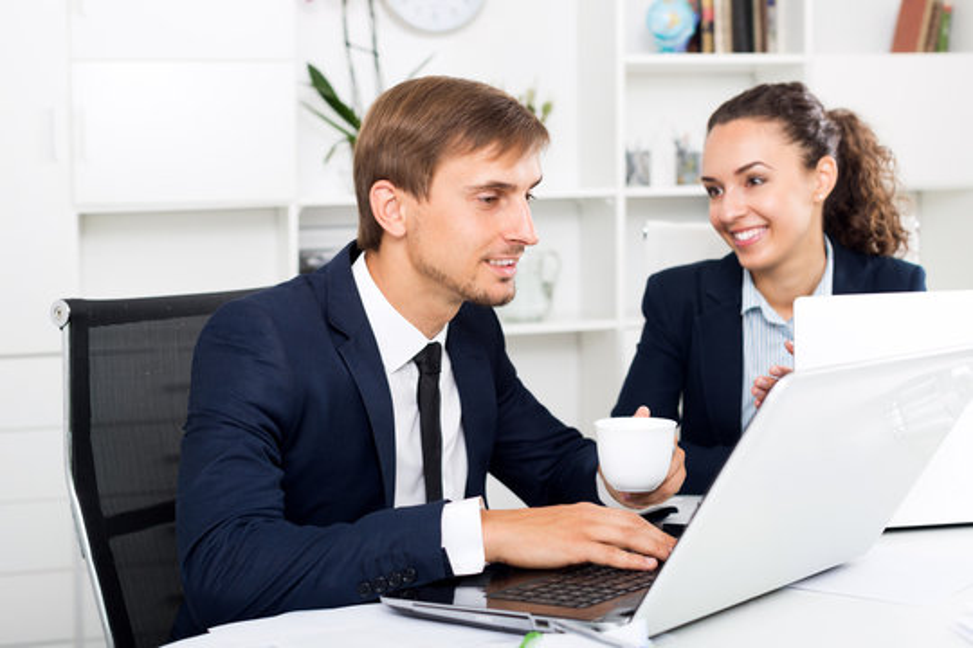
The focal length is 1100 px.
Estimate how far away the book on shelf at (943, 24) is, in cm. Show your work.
Opposite edges: (947, 2), (941, 52)
Real size ≈ 16.9 cm
Size in the image = √((947 − 941)² + (52 − 2)²) = 50 px
Depth = focal length × real size ÷ size in the image = 1100 × 16.9 ÷ 50 = 371.8 cm
